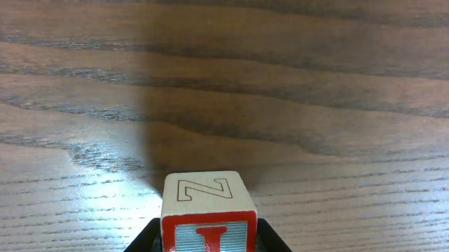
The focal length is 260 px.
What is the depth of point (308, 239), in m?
0.123
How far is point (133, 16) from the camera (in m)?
0.087
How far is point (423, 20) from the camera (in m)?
0.095
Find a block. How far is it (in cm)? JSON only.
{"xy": [209, 212], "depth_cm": 7.7}
